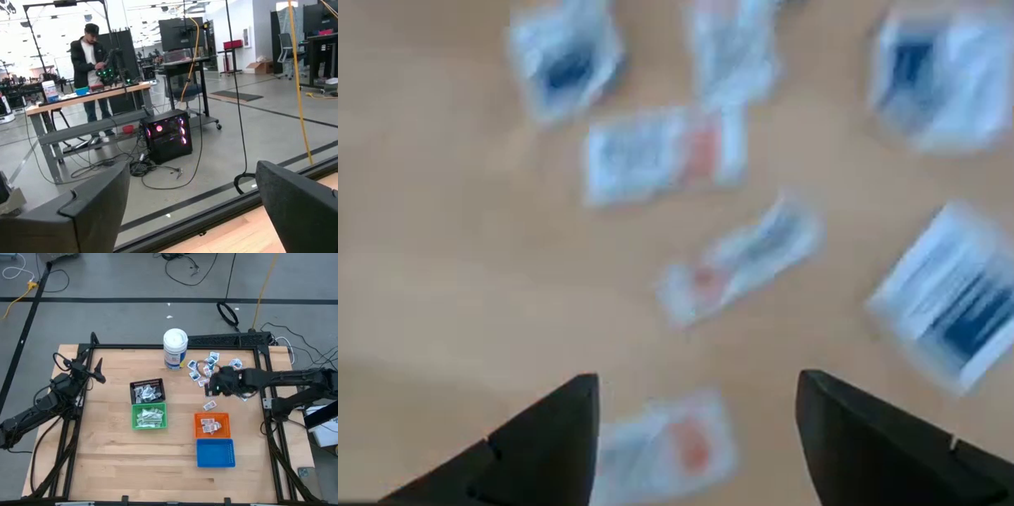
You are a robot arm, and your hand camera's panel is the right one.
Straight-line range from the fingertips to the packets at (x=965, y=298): 13.7cm.
